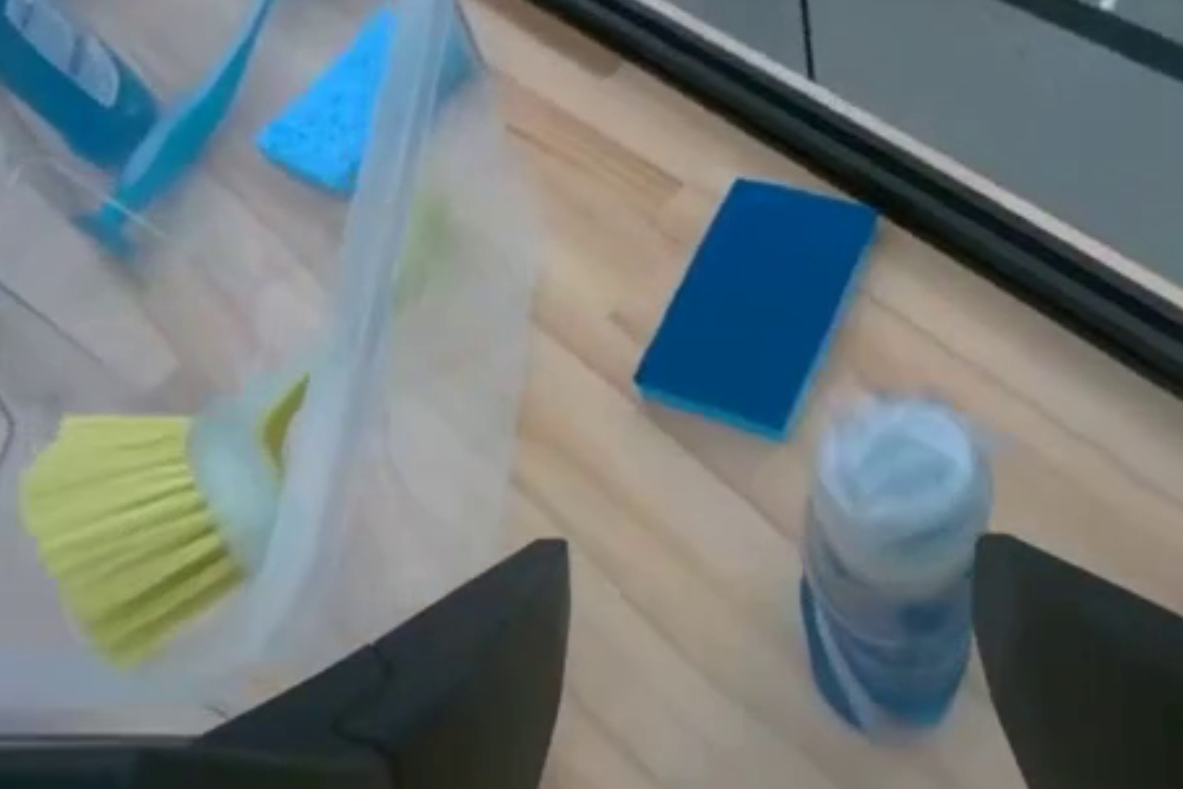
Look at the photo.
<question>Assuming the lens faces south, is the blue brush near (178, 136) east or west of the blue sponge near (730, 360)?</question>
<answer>east</answer>
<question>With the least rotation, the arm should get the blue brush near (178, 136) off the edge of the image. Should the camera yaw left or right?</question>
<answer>right</answer>
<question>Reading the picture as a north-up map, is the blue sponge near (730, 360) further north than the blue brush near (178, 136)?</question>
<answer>no</answer>
